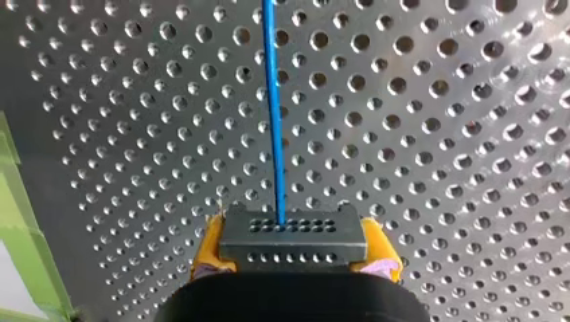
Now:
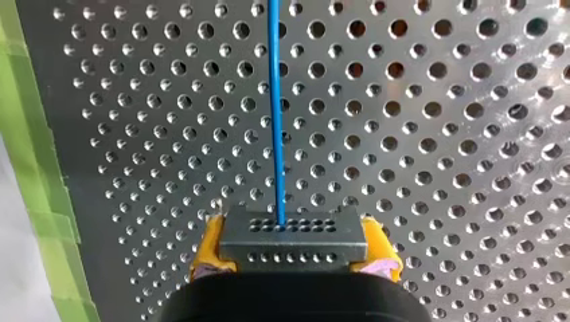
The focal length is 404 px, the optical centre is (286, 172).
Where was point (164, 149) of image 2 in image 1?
[105, 51]
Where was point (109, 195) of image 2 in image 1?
[47, 108]
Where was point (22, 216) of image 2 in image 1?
out of view
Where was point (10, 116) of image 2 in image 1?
out of view
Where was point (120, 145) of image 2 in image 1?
[55, 46]
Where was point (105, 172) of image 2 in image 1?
[40, 79]
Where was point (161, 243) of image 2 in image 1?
[110, 164]
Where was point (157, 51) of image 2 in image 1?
out of view
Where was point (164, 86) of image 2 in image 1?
out of view
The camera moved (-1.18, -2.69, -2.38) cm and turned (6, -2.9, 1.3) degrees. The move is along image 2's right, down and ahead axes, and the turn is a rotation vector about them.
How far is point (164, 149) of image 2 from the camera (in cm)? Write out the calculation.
Same point in image 1: (105, 51)
Lens distortion: small
Corrected for the turn = (105, 51) rotated by (-6, 2.9, -1.3) degrees = (131, 102)
Disparity in y = 102 − 149 = -47 px
Pixels from centre = 102 − 172 = -70 px
Depth = (focal length × move down − pixels from centre × move ahead) ÷ disparity = (404 × (-2.69) − (-70) × (-2.38)) ÷ (-47) = (-1086.76 − 166.6) ÷ (-47) = -1253.36 ÷ (-47) = 26.7 cm
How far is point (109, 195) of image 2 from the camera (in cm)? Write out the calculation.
Same point in image 1: (47, 108)
Lens distortion: small
Corrected for the turn = (47, 108) rotated by (-6, 2.9, -1.3) degrees = (75, 157)
Disparity in y = 157 − 195 = -38 px
Pixels from centre = 157 − 172 = -15 px
Depth = (focal length × move down − pixels from centre × move ahead) ÷ disparity = (404 × (-2.69) − (-15) × (-2.38)) ÷ (-38) = (-1086.76 − 35.7) ÷ (-38) = -1122.46 ÷ (-38) = 29.5 cm
